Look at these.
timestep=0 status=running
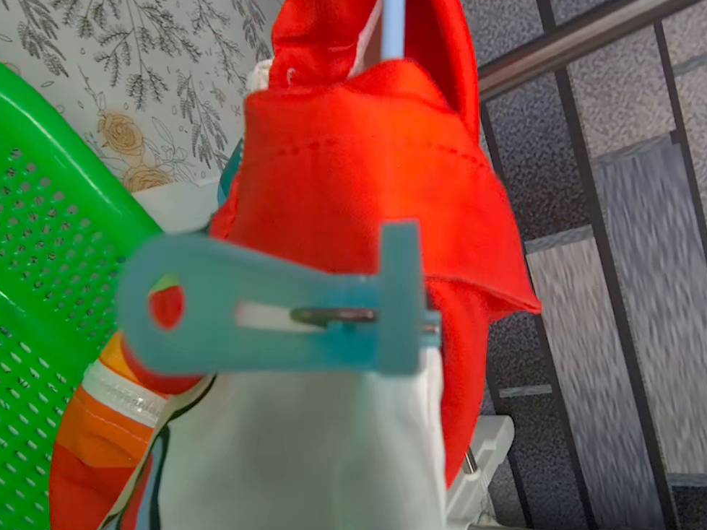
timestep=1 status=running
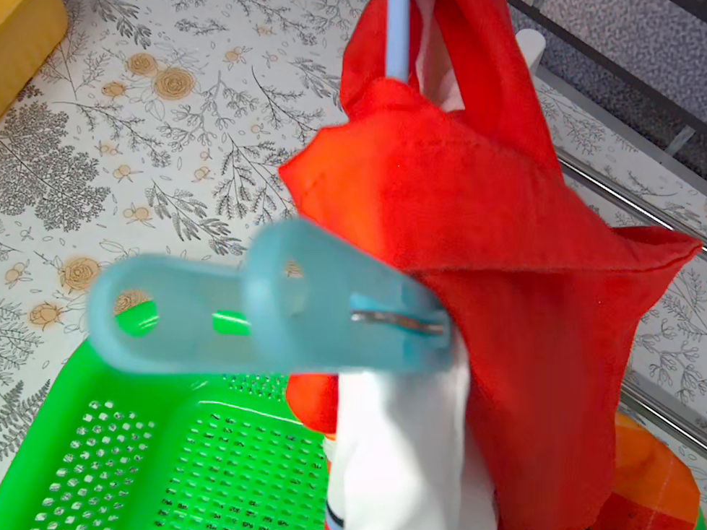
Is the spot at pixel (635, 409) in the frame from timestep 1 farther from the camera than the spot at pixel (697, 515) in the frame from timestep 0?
No
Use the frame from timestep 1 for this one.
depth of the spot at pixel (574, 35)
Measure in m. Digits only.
0.529
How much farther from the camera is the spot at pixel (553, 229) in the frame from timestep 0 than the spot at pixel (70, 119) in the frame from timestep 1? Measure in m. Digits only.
0.077
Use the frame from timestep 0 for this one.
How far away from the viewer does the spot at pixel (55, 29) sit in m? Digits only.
0.327
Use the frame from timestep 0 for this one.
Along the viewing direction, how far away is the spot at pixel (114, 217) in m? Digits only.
0.232
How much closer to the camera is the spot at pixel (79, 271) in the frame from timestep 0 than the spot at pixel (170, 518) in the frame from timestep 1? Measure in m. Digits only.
0.078
